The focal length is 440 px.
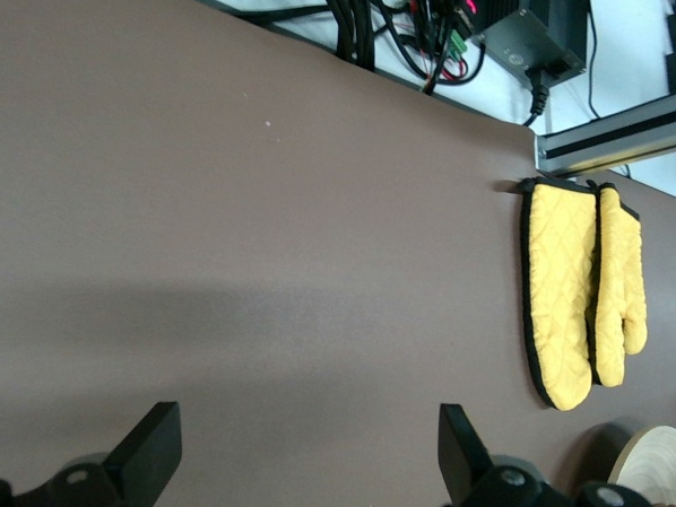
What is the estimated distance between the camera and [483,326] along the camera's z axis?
1.291 ft

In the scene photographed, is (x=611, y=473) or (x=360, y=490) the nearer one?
(x=360, y=490)

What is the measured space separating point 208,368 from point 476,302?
245mm

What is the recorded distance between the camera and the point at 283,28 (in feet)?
1.032

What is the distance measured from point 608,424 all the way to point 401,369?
33.5 centimetres

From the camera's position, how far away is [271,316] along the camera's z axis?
0.277 metres

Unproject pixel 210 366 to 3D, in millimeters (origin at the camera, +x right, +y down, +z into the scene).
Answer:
(-73, 65, 251)

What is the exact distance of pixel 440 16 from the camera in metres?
0.398

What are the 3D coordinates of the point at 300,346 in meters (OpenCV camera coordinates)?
(-0.025, 0.061, 0.286)

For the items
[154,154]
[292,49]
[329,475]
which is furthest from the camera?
[292,49]

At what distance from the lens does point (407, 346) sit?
13.35 inches

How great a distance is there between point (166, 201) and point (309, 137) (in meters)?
0.111

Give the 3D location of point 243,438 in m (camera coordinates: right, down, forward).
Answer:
(-0.056, 0.110, 0.257)

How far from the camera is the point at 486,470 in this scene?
0.366ft

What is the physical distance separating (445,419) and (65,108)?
0.233m

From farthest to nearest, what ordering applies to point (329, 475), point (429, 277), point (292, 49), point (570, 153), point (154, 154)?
point (570, 153)
point (429, 277)
point (292, 49)
point (329, 475)
point (154, 154)

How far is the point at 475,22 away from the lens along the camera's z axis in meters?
0.426

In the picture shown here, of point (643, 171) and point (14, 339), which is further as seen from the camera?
point (643, 171)

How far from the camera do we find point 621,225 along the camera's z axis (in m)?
0.514

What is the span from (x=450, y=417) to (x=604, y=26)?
704 mm

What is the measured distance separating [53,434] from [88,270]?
80 mm

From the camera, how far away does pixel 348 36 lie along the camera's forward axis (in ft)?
1.105

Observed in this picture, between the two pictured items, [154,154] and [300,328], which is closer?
[154,154]
